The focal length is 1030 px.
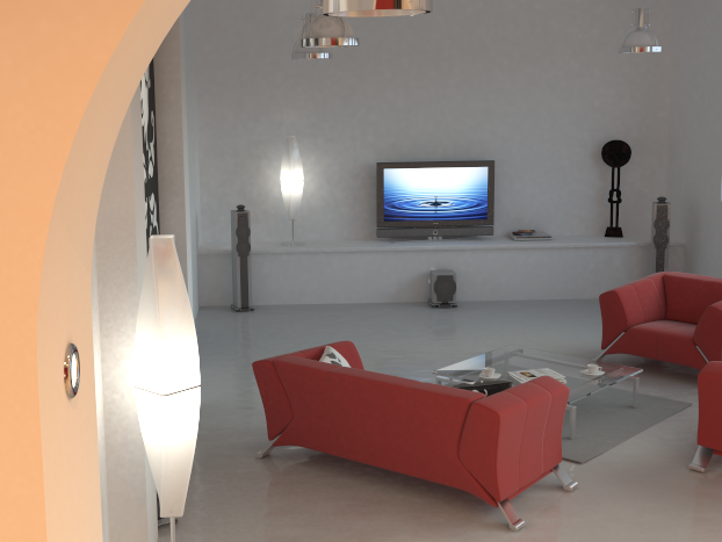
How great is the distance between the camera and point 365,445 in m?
6.33

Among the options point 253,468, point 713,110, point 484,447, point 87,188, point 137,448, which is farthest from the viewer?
point 713,110

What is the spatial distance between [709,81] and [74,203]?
1046cm

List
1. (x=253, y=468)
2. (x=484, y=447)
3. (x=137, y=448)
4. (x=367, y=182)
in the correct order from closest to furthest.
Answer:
(x=137, y=448)
(x=484, y=447)
(x=253, y=468)
(x=367, y=182)

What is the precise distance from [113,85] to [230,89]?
1033 cm

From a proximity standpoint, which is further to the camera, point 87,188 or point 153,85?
point 153,85

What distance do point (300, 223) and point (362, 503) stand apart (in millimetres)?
6345

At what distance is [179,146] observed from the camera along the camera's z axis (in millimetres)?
7677

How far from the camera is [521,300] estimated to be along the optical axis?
12.0 m

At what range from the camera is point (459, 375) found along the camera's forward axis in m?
7.84

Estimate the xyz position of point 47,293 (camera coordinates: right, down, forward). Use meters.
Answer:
(-0.52, 0.04, 1.67)

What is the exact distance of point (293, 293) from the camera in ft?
38.5

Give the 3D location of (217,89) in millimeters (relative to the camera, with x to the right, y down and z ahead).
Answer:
(-1664, -2103, 11825)

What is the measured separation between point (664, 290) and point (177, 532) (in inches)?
213

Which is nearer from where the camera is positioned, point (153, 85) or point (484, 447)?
point (484, 447)

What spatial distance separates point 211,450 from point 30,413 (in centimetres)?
551

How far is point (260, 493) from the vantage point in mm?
6308

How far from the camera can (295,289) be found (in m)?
11.7

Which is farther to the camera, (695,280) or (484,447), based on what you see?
(695,280)

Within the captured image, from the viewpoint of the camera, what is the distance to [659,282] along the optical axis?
9.45 metres

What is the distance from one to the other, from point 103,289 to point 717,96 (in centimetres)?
800

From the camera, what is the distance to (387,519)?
235 inches

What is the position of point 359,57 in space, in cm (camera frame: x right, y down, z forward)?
(-2, -247, 1190)
